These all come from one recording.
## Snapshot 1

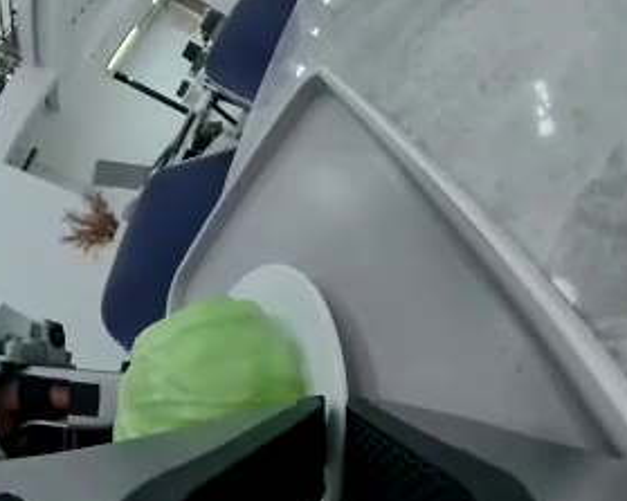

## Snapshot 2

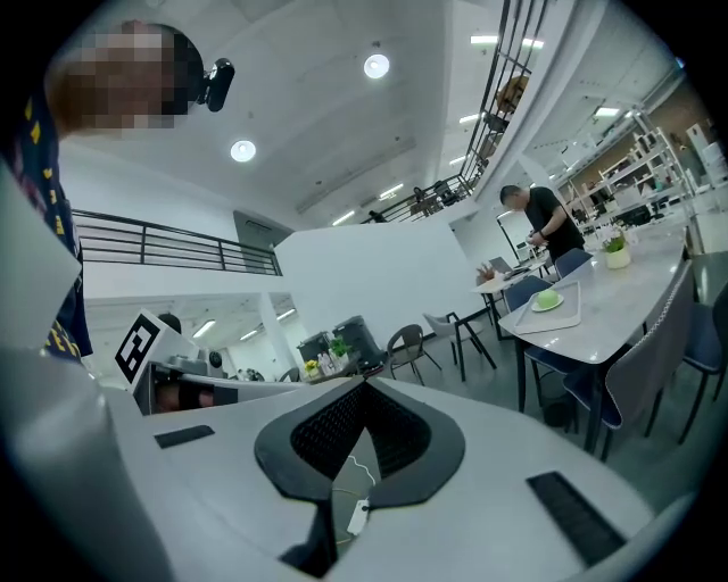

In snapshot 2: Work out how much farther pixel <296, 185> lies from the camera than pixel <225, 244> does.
2.154 meters

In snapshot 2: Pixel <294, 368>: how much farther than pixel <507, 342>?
1.180 meters

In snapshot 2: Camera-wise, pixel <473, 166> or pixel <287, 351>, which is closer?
Pixel <287, 351>

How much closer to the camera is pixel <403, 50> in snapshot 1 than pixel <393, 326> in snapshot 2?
3.206 meters

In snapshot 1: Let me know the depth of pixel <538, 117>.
0.124 meters

